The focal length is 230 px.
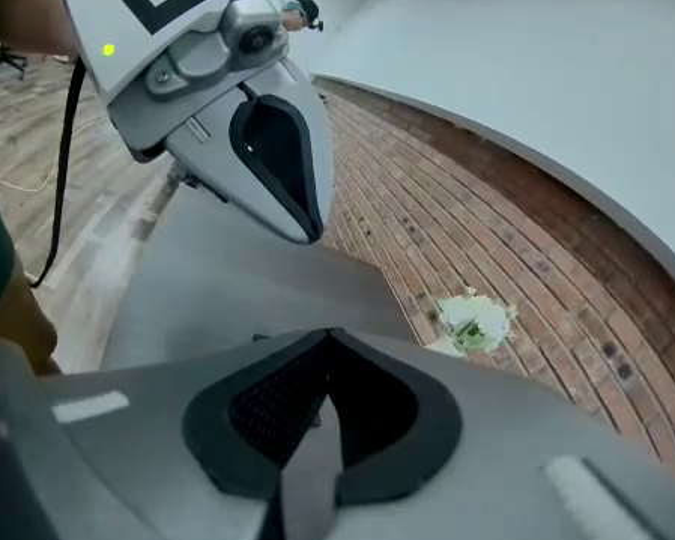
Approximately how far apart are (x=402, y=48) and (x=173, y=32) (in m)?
1.832

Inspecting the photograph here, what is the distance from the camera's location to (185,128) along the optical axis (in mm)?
81

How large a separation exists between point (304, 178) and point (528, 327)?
2.416 ft

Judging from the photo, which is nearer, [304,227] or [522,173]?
[304,227]

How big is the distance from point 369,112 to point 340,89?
969 millimetres

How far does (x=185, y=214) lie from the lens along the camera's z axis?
18.19 inches

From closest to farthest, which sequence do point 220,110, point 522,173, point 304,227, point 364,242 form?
point 220,110, point 304,227, point 522,173, point 364,242

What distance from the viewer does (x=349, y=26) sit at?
2226 millimetres

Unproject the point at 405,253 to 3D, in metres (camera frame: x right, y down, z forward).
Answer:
(0.285, -0.064, 0.941)

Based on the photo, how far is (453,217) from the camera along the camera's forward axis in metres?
0.803

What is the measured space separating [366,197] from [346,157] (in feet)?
1.625

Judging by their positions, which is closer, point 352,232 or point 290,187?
point 290,187

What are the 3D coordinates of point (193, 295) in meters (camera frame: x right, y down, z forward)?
(-0.258, 0.055, 0.377)

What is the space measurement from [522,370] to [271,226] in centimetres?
75.8

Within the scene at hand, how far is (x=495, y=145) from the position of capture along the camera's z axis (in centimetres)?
69.5

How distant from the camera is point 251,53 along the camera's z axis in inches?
2.90

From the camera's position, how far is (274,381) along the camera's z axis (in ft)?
0.232

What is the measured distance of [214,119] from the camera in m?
0.087

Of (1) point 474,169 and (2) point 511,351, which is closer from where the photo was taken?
(2) point 511,351

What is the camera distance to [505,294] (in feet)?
2.025

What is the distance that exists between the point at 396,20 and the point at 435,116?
1.434 metres

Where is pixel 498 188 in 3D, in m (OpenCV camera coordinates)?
(0.579, -0.265, 0.678)

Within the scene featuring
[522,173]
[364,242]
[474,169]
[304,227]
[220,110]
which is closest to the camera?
[220,110]
